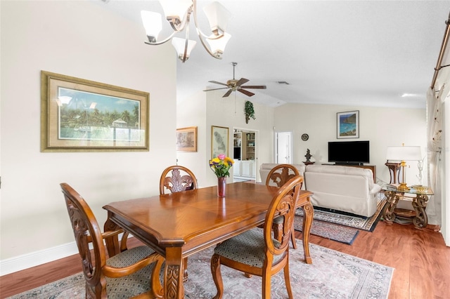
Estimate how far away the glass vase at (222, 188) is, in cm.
188.9
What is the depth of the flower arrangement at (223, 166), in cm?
182.1
